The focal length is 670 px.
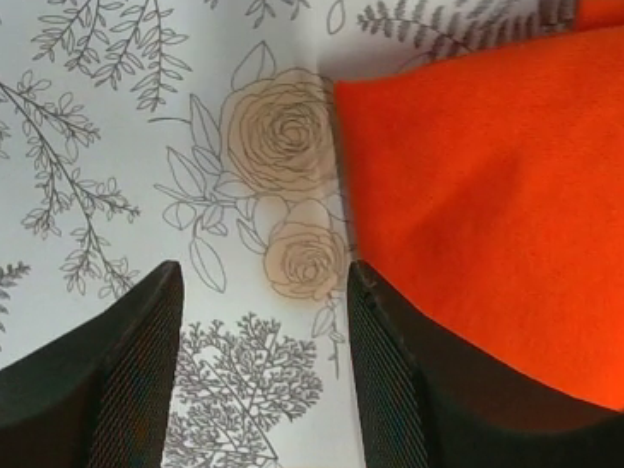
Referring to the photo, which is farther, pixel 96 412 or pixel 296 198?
pixel 296 198

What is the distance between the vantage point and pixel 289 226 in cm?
20.6

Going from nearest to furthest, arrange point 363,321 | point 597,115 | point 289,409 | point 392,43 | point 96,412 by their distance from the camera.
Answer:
point 96,412, point 363,321, point 597,115, point 392,43, point 289,409

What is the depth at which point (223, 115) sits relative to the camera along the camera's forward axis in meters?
0.19

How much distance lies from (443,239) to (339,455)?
0.10 metres

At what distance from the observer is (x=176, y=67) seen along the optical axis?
0.18 meters

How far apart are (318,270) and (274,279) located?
0.047ft

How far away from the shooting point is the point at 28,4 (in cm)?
17.1

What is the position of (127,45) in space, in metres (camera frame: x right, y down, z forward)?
(-0.051, -0.052, 0.178)

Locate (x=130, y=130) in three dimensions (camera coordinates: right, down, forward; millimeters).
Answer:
(-52, -30, 188)

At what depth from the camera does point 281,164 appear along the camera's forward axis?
0.20 meters

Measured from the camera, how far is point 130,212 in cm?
19.9

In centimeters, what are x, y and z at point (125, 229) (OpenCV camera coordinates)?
(-5.7, -0.1, 20.1)

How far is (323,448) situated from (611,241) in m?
0.12

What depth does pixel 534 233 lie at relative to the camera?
0.18 meters

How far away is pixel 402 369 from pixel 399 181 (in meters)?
0.09

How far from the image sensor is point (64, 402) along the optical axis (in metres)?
0.07

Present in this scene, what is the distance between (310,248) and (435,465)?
14.0 centimetres

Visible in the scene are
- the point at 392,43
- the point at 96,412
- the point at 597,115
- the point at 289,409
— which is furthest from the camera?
the point at 289,409

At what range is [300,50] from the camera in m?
0.18

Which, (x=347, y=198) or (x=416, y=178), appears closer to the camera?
(x=416, y=178)

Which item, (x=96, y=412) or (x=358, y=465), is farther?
(x=358, y=465)

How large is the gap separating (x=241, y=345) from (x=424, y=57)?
108 mm
